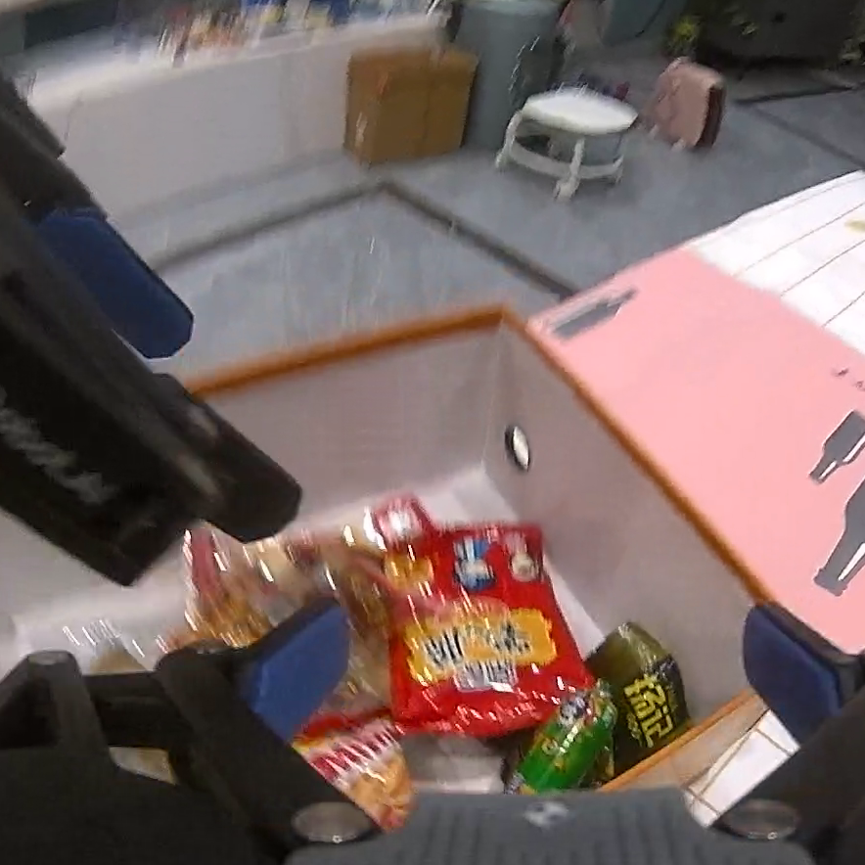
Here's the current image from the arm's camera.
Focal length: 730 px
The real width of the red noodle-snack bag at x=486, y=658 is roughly 0.07 m.
